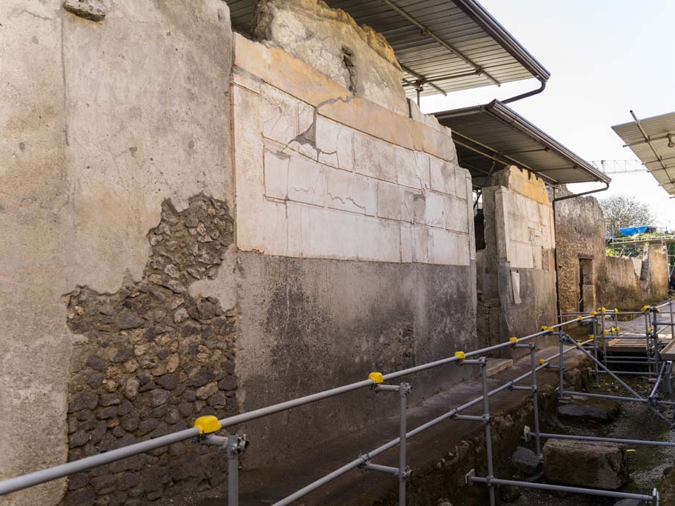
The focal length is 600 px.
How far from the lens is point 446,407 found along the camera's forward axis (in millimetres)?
6439

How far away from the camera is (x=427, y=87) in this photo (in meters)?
8.28

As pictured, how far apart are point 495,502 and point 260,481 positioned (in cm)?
221

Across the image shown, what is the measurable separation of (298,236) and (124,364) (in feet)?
6.22

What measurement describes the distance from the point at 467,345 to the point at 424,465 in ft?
11.0

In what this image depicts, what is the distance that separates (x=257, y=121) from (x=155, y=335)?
1.86 m

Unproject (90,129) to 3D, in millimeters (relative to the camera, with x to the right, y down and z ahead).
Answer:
(-1451, -726, 3529)

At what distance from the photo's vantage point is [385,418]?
6.05m

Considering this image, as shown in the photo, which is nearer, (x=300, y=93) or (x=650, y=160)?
(x=300, y=93)

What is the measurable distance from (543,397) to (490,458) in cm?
282

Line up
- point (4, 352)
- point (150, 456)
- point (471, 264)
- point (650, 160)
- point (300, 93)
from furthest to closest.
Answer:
1. point (650, 160)
2. point (471, 264)
3. point (300, 93)
4. point (150, 456)
5. point (4, 352)

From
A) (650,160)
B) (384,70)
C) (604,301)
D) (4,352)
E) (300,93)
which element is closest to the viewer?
(4,352)

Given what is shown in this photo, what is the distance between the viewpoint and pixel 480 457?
538cm

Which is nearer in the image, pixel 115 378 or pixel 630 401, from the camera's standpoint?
pixel 115 378

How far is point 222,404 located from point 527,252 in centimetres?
763

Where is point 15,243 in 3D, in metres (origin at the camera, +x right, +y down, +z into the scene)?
(-1.69, -0.05, 3.17)

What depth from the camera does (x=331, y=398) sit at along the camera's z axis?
17.3ft

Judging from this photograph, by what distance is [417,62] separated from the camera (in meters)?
7.39

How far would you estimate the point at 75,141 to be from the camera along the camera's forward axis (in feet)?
11.3

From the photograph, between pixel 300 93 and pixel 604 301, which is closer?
pixel 300 93

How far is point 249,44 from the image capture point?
185 inches

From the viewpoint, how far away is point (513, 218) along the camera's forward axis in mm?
10051

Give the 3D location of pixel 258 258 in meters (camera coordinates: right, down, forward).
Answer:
(-0.61, 0.04, 4.61)
